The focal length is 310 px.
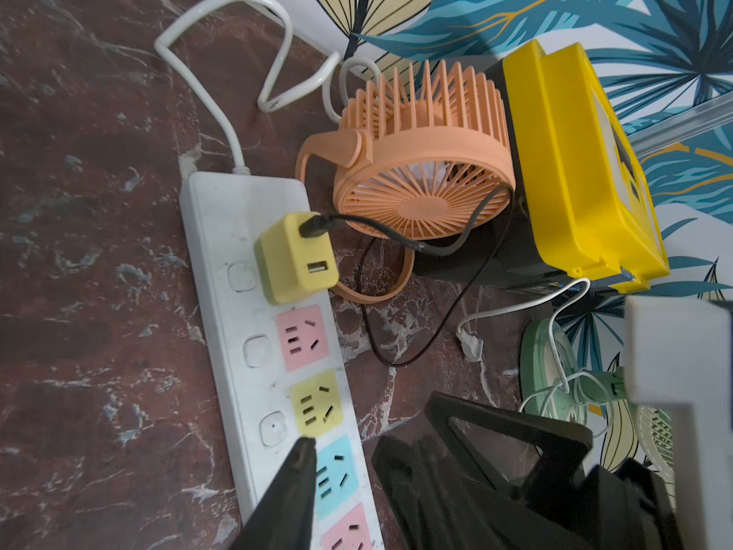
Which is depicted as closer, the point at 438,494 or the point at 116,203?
the point at 438,494

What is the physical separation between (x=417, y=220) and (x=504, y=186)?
70 mm

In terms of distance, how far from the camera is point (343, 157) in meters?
0.193

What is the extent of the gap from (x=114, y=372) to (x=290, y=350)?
0.090 m

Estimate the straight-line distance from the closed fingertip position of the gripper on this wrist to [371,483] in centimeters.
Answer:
18.9

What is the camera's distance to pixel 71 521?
0.139 metres

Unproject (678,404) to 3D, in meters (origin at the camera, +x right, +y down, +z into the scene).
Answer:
(0.091, 0.035, 0.091)

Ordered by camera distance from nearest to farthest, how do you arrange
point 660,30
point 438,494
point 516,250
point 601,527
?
point 438,494, point 601,527, point 516,250, point 660,30

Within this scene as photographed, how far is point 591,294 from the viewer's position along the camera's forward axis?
0.628 meters

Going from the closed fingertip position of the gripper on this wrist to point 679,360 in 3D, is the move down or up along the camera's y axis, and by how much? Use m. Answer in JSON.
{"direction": "up", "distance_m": 0.027}

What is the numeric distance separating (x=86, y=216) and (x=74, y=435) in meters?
0.103

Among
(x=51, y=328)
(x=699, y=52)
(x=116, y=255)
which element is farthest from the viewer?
(x=699, y=52)

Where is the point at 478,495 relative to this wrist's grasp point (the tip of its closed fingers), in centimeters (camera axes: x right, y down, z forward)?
(4.1, 2.4, 1.6)

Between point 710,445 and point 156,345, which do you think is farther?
point 156,345

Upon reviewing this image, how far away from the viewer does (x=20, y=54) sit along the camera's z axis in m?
0.157

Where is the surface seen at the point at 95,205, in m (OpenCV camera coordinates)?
(-0.148, -0.036, 0.166)

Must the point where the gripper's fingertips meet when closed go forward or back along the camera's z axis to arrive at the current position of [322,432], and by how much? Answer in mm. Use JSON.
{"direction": "forward", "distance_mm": 101}

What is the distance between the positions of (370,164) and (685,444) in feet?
0.558

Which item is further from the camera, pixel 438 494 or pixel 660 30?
pixel 660 30

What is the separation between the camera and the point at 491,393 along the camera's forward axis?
0.399m

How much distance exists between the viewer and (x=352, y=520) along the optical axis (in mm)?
199

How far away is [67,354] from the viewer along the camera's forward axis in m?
0.148

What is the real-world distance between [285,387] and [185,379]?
57 mm

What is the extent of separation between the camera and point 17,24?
158mm

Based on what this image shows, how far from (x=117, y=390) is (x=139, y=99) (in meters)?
0.162

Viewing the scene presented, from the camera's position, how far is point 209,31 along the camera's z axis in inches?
9.06

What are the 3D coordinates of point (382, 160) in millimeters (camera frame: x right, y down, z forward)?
(9, -63, 180)
